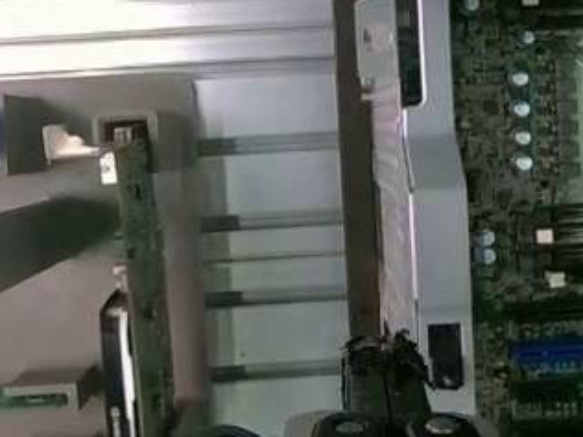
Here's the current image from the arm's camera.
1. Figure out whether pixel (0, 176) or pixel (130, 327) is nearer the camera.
pixel (130, 327)
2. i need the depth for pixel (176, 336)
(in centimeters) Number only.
38.8
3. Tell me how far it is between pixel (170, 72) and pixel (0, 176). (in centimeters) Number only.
10.0
